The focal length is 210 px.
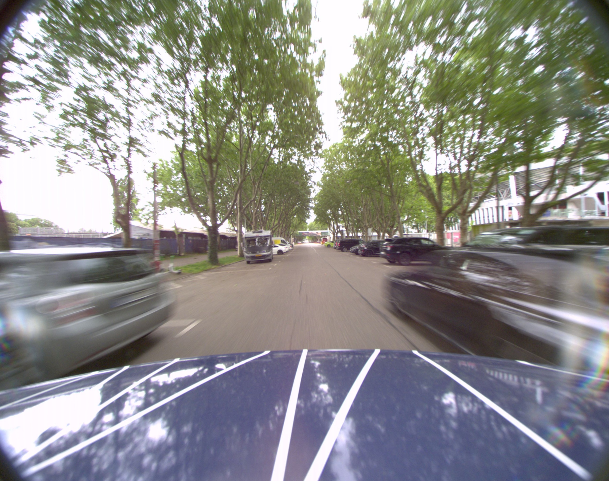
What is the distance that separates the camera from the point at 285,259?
20684 millimetres

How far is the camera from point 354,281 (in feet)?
28.3

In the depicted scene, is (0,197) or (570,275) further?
(0,197)

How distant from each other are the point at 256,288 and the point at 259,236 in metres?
10.4

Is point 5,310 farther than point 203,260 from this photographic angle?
No

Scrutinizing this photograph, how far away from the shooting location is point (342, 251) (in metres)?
32.4

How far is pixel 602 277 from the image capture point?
1909 millimetres

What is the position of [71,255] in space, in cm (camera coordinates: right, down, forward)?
(-1550, 81, 1415)

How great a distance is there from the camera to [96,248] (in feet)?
51.9

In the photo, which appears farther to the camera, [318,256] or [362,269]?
[318,256]

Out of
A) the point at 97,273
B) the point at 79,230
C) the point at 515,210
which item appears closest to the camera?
the point at 97,273

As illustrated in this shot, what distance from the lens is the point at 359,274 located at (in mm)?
10575

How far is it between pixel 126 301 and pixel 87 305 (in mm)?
436

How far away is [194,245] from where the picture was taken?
29.4 metres

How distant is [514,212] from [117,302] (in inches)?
3947

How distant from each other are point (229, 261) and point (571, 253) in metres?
20.1

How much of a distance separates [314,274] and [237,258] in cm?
1466

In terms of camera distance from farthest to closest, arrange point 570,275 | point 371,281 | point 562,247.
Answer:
point 371,281 → point 562,247 → point 570,275

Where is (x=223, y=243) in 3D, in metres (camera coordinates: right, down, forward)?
(-15.25, 0.19, 39.66)

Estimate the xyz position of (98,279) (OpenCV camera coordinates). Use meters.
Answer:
(-3.05, 0.54, 3.15)

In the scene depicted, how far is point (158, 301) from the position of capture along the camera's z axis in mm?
3422

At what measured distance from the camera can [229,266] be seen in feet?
58.4

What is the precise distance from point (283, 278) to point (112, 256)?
16.1 m
